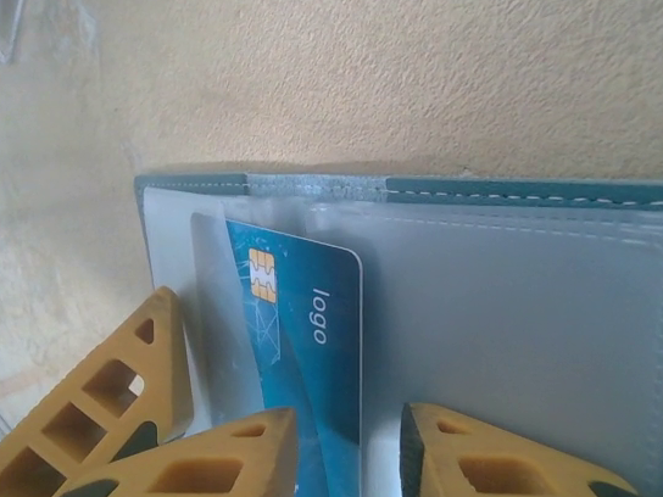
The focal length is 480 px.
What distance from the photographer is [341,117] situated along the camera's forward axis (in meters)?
0.092

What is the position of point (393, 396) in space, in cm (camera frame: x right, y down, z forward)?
(1.2, 3.0, 9.5)

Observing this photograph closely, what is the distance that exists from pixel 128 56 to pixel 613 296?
0.458 feet

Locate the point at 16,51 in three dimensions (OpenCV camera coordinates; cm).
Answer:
(-13.0, -8.1, 20.3)

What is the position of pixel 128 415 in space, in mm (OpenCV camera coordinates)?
(-45, 37, 107)

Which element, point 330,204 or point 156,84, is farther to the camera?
point 156,84

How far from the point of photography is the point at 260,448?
0.073 metres

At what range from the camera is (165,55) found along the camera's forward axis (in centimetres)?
12.8

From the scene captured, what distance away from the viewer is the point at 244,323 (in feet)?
0.392

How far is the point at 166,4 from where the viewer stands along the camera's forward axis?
0.400ft

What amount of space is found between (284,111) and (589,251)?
0.066 metres

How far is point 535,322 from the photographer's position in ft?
0.236

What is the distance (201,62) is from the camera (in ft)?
0.387

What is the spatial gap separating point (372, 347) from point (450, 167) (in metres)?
0.039

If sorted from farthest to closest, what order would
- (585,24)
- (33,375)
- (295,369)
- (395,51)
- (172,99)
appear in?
1. (33,375)
2. (172,99)
3. (295,369)
4. (395,51)
5. (585,24)

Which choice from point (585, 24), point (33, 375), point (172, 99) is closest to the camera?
point (585, 24)

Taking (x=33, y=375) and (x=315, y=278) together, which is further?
(x=33, y=375)

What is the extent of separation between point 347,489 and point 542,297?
6.2cm

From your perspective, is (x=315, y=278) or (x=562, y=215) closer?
(x=562, y=215)

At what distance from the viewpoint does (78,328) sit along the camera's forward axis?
0.807ft

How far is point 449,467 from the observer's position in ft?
0.219

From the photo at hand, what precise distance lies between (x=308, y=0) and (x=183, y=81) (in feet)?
0.160

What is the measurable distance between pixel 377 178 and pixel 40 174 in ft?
0.646
